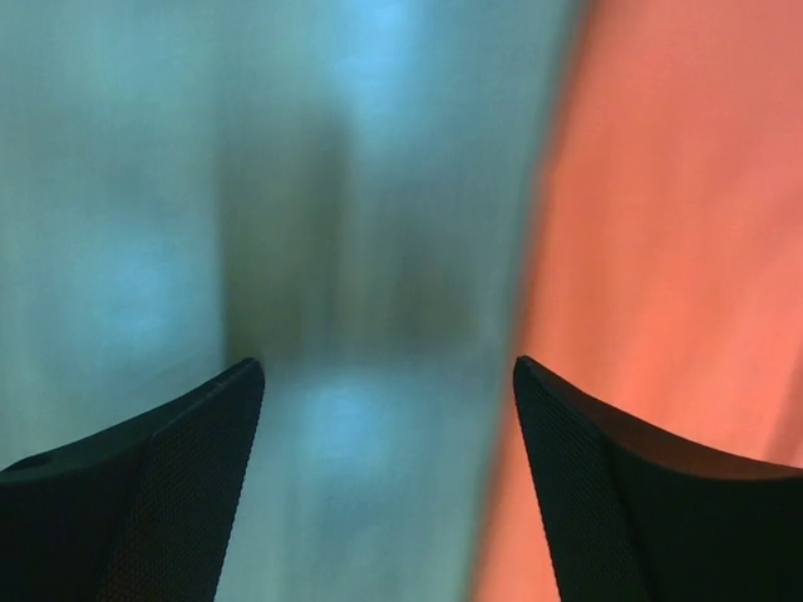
From the jaws, how far left or right is the orange cloth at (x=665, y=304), in inches?
3.8 in right
Estimate how much forward motion is left before the fingertips draw even with the orange cloth. Report lengths in inches.
approx. 1.1 in
